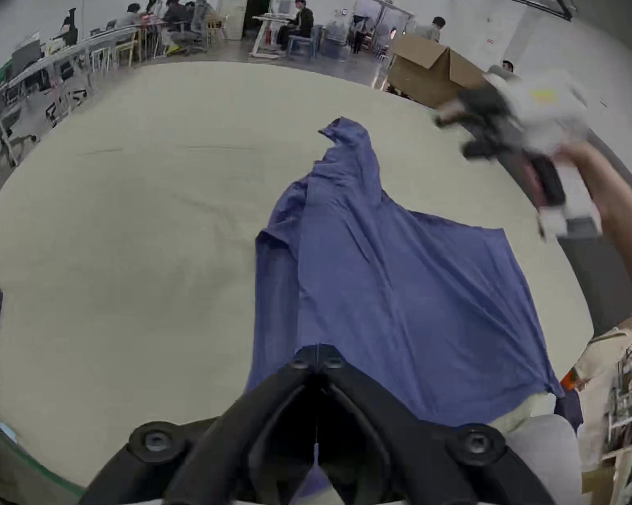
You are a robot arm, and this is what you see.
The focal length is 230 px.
From this vantage point, how far off is the point at 304,288, in m? Just the number. 0.278
What is the distance between the camera and the point at 308,106, in m? Just the number. 0.619
At what distance from the camera does the point at 434,72 appear, in m? Just the number. 1.892
Judge whether the point at 401,213 lies more than 0.2 metres away from the camera. Yep
Of the point at 371,264 and the point at 371,159, which one is farther from the camera? point at 371,159
Estimate the camera's range to the point at 419,363. I need it in m. Just the number. 0.260
